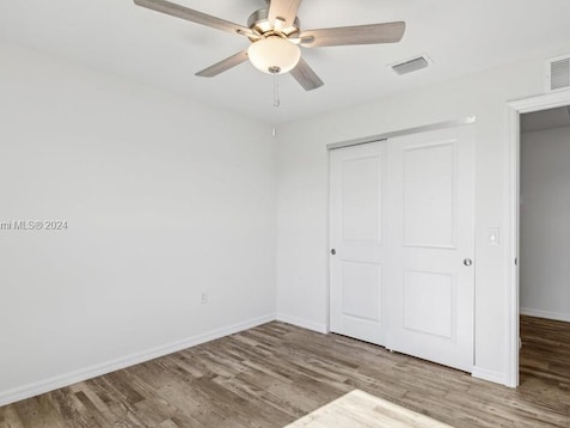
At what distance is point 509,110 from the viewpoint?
2668 millimetres

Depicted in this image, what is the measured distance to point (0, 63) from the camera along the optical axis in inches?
99.3

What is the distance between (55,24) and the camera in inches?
91.8

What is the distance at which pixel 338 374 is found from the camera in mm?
2840

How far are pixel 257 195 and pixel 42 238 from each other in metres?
2.23

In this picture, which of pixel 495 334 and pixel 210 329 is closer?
pixel 495 334

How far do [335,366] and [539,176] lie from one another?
151 inches

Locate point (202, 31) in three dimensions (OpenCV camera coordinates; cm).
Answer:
(-54, -121, 234)

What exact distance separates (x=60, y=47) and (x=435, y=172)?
125 inches

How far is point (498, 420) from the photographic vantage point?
213 cm

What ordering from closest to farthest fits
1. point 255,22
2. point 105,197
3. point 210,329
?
point 255,22, point 105,197, point 210,329

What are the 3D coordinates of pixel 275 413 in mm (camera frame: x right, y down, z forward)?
(-61, 1353, 2289)

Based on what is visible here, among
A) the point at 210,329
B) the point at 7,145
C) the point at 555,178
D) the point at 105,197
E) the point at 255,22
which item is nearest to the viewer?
the point at 255,22

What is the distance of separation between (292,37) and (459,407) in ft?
8.54

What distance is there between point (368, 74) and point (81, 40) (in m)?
2.18

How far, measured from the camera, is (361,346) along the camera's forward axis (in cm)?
349

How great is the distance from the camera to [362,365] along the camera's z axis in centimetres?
302

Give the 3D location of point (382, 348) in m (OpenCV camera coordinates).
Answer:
(1.00, 1.37, 3.41)

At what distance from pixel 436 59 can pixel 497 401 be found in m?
2.57

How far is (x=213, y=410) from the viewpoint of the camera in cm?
233

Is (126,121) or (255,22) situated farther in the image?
(126,121)

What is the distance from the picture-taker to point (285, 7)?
1.61 metres

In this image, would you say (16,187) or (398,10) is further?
(16,187)
